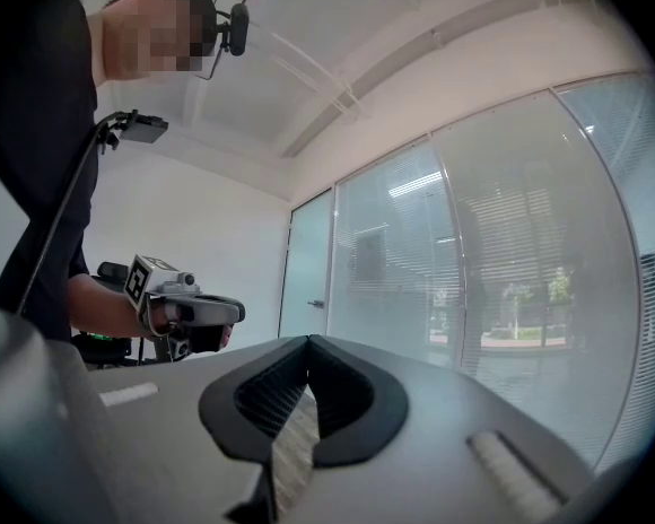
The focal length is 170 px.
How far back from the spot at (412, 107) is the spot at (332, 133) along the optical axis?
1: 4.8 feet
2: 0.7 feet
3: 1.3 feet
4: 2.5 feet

4

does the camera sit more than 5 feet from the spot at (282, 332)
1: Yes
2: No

1

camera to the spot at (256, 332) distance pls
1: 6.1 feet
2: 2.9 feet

1

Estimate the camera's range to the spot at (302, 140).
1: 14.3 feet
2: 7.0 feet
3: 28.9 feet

2

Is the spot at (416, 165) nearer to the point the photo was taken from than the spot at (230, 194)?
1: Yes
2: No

1

